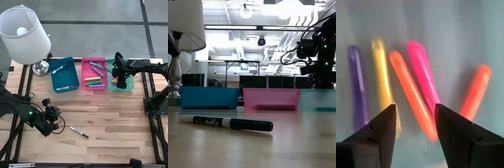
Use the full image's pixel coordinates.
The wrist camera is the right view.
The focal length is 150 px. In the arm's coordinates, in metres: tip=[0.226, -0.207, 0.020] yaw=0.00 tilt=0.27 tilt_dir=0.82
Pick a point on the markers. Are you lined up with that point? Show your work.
Markers: at (411, 95)
Where the gripper would land: (411, 101)
Gap right in the image ≈ 0.001 m
Gap up in the image ≈ 0.005 m
Image right, in the arm's axes = (cos(yaw), sin(yaw)) = (cos(0.00), sin(0.00)) = (1.000, 0.000)
Image up, in the arm's axes = (-sin(yaw), cos(yaw)) = (0.000, 1.000)
Move = gap right × image right + gap up × image up = 0.001 × (1.000, 0.000) + 0.005 × (0.000, 1.000) = (0.001, 0.005) m
New position = tip + move = (0.226, -0.207) + (0.001, 0.005) = (0.227, -0.202) m
Length of the move = √(0.001² + 0.005²) = 0.005 m
Lined up (within 0.02 m)? 0.005 < 0.02, so yes
